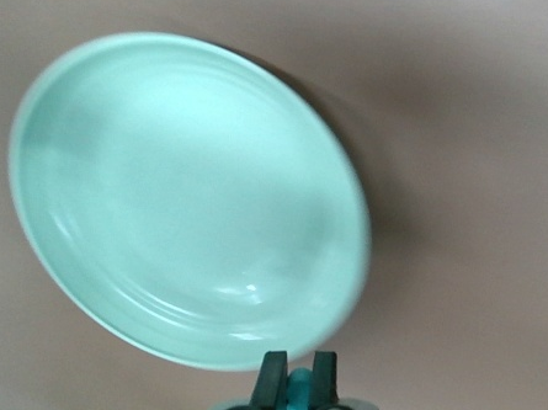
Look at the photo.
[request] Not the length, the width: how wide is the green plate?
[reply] 20.0 cm, roughly.
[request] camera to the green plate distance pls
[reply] 27.0 cm or so.
